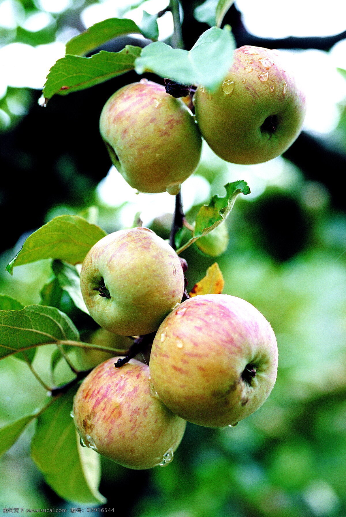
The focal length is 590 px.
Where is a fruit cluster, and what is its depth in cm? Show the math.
Location: (150, 272)
Endpoints: (144, 468), (237, 49)
Apparent span = √((237 - 144)² + (468 - 49)²) = 429 px
Physical span ≈ 19.3 cm
Depth = focal length × physical span / apparent span = 590 × 19.3 / 429 = 26.5 cm
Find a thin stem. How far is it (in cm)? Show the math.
Location: (176, 220)
Endpoints: (173, 248), (180, 192)
Apparent span = √((180 - 173)² + (248 - 192)²) = 56 px
Physical span ≈ 3.1 cm
Depth = focal length × physical span / apparent span = 590 × 3.1 / 56 = 32.7 cm
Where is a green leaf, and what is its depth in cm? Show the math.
Location: (65, 455)
Endpoints: (48, 407), (84, 503)
Apparent span = √((84 - 48)² + (503 - 407)²) = 103 px
Physical span ≈ 6.2 cm
Depth = focal length × physical span / apparent span = 590 × 6.2 / 103 = 35.5 cm
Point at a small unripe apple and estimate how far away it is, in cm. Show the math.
Location: (214, 360)
Endpoints: (195, 422), (234, 296)
Apparent span = √((234 - 195)² + (422 - 296)²) = 132 px
Physical span ≈ 5.5 cm
Depth = focal length × physical span / apparent span = 590 × 5.5 / 132 = 24.6 cm
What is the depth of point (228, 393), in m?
0.241
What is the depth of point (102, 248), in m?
0.270
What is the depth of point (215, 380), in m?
0.240
